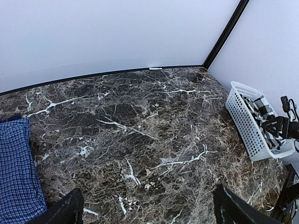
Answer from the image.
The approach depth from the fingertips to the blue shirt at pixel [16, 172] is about 8.0 centimetres.
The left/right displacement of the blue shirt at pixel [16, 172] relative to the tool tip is 23.0 centimetres left.
